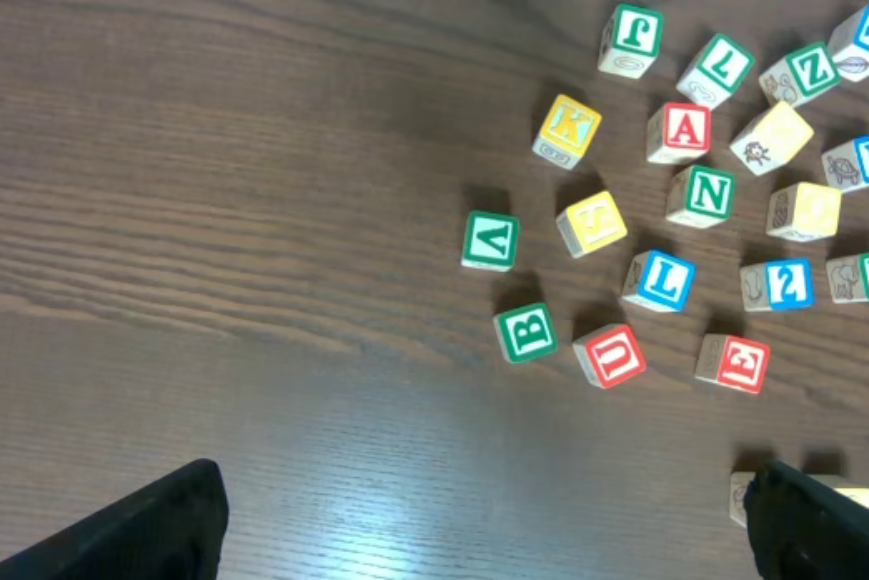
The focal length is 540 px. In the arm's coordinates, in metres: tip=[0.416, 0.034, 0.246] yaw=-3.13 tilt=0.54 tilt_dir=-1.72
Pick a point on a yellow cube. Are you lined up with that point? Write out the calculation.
Yellow cube: at (590, 224)
Where the gripper would land: (441, 383)
Offset right in the picture ≈ 0.087 m
Offset up in the picture ≈ 0.098 m
Picture right, in the arm's axes = (cos(yaw), sin(yaw)) = (cos(-3.13), sin(-3.13)) = (-1.000, -0.012)
Picture up, in the arm's axes = (-sin(yaw), cos(yaw)) = (0.012, -1.000)
Move = offset right × picture right + offset up × picture up = 0.087 × (-1.000, -0.012) + 0.098 × (0.012, -1.000) = (-0.086, -0.099) m
New position = tip + move = (0.416, 0.034) + (-0.086, -0.099) = (0.330, -0.065) m
Distance to move = √((-0.086)² + (-0.099)²) = 0.131 m
Lined up (within 0.02 m)? 0.131 ≥ 0.02, so no
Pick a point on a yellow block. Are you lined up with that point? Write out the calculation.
Yellow block: at (568, 130)
Where the gripper would land: (441, 383)
Offset right in the picture ≈ 0.074 m
Offset up in the picture ≈ 0.155 m
Picture right, in the arm's axes = (cos(yaw), sin(yaw)) = (cos(-3.13), sin(-3.13)) = (-1.000, -0.012)
Picture up, in the arm's axes = (-sin(yaw), cos(yaw)) = (0.012, -1.000)
Move = offset right × picture right + offset up × picture up = 0.074 × (-1.000, -0.012) + 0.155 × (0.012, -1.000) = (-0.072, -0.156) m
New position = tip + move = (0.416, 0.034) + (-0.072, -0.156) = (0.344, -0.122) m
Distance to move = √((-0.072)² + (-0.156)²) = 0.172 m
Lined up (within 0.02 m)? 0.172 ≥ 0.02, so no
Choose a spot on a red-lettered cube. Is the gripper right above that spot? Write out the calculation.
Red-lettered cube: at (608, 349)
Where the gripper would land: (441, 383)
Offset right in the picture ≈ 0.098 m
Offset up in the picture ≈ 0.023 m
Picture right, in the arm's axes = (cos(yaw), sin(yaw)) = (cos(-3.13), sin(-3.13)) = (-1.000, -0.012)
Picture up, in the arm's axes = (-sin(yaw), cos(yaw)) = (0.012, -1.000)
Move = offset right × picture right + offset up × picture up = 0.098 × (-1.000, -0.012) + 0.023 × (0.012, -1.000) = (-0.098, -0.024) m
New position = tip + move = (0.416, 0.034) + (-0.098, -0.024) = (0.318, 0.010) m
Distance to move = √((-0.098)² + (-0.024)²) = 0.101 m
Lined up (within 0.02 m)? 0.101 ≥ 0.02, so no
